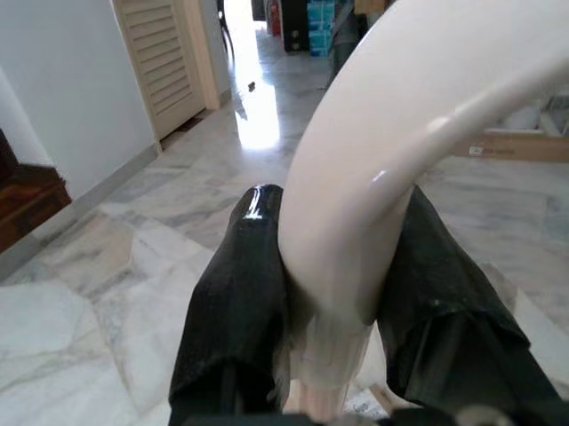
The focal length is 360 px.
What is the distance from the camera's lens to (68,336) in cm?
104.0

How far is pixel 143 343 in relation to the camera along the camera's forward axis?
998mm

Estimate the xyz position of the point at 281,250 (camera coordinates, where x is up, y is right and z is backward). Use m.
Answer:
(-0.008, -0.001, -0.066)

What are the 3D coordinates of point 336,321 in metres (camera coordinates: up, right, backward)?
(-0.023, 0.010, -0.071)

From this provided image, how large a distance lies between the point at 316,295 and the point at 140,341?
3.578 ft

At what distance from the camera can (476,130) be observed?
64 millimetres

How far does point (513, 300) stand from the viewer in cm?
100.4

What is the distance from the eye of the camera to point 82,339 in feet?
3.369

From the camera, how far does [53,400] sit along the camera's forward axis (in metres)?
0.888

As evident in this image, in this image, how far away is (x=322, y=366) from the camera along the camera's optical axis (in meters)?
0.087

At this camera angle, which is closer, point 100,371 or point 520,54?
point 520,54

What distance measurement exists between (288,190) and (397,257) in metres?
0.024

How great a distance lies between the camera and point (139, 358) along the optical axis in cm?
96.4

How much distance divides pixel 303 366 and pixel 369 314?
25 millimetres

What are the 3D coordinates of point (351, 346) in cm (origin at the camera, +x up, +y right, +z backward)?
(-3.2, 1.5, -8.3)

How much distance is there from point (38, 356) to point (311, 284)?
1225 millimetres

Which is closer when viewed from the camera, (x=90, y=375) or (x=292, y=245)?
(x=292, y=245)

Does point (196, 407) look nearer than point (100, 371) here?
Yes

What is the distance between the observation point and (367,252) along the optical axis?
59 millimetres

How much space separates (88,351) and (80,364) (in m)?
0.039
